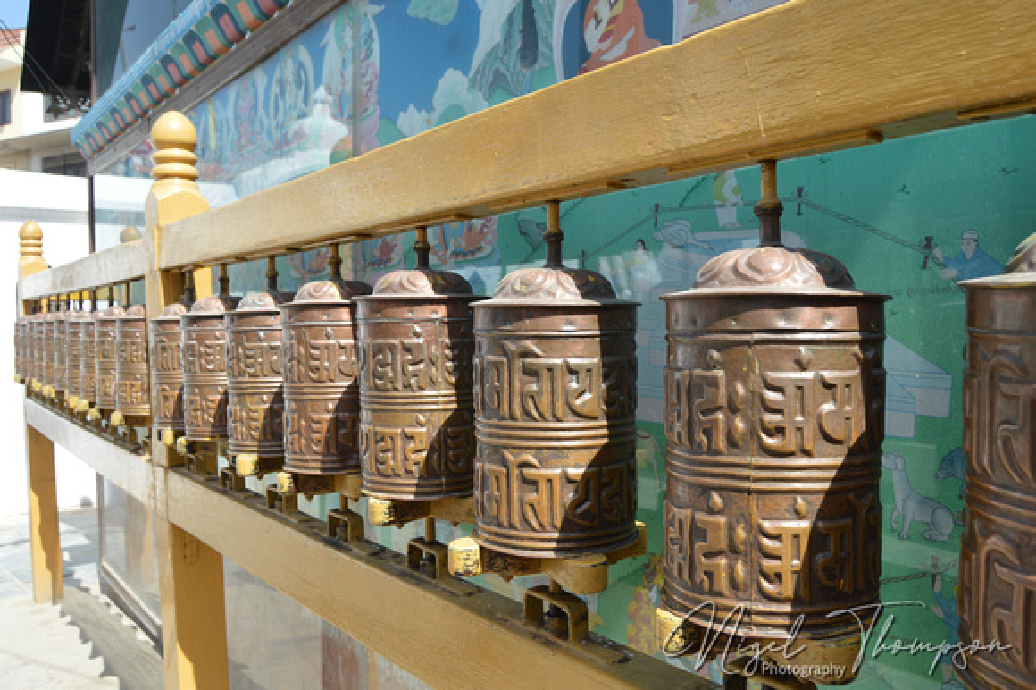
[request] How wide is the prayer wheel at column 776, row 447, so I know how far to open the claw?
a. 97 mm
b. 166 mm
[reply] b. 166 mm
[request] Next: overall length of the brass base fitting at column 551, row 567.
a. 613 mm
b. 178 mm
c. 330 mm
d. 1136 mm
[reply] b. 178 mm
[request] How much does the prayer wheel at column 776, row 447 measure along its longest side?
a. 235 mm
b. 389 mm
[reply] b. 389 mm
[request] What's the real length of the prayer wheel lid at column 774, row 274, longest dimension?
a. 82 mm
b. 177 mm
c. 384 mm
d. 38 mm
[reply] b. 177 mm
